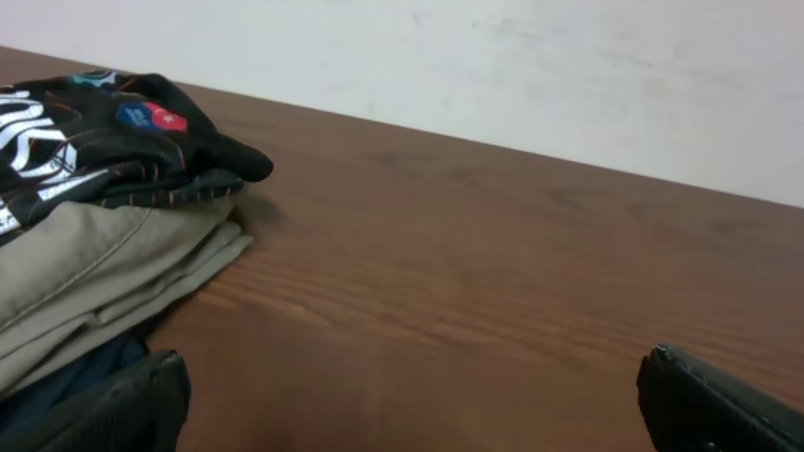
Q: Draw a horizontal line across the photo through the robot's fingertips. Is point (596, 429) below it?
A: yes
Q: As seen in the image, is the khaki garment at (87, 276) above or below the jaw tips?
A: above
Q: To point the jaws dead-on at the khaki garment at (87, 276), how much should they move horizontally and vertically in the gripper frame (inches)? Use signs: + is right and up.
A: -6.3, -2.4
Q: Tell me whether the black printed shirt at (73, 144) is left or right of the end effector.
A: left
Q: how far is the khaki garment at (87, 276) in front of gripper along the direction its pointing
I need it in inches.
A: 4.8
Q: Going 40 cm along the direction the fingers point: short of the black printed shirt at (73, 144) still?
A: no
